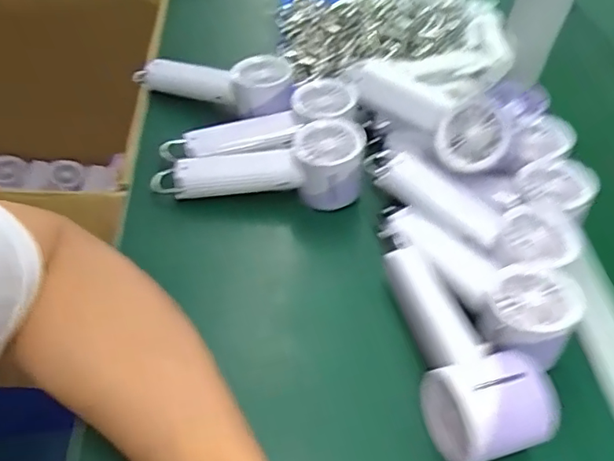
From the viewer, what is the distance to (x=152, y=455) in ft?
1.064

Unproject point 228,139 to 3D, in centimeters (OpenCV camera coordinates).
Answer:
(-7.7, -8.9, 54.3)

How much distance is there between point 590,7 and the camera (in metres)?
1.319

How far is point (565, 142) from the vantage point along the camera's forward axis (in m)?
0.522

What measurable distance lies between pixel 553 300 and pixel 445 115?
188mm

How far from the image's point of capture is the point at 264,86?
55.4 centimetres

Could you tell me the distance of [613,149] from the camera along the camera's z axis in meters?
0.826

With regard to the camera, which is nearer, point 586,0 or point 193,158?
point 193,158

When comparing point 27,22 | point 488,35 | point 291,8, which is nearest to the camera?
point 488,35

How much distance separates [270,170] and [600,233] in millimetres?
674

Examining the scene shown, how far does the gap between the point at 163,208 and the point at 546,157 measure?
1.188 feet

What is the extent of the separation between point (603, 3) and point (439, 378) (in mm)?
1309

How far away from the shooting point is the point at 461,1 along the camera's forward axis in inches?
28.03

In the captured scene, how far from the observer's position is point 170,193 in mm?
516

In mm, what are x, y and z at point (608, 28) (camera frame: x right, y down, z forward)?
(755, -506, 1382)

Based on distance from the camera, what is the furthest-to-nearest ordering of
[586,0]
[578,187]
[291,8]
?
[586,0], [291,8], [578,187]

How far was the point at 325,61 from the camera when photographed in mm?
635

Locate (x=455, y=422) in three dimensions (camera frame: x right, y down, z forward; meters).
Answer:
(0.097, 0.126, 0.361)

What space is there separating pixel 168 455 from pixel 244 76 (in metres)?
0.384

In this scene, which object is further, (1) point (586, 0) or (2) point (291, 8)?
(1) point (586, 0)

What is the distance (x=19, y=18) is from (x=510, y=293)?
0.798m

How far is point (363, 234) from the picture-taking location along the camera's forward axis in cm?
52.1

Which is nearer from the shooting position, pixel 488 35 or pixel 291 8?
pixel 488 35
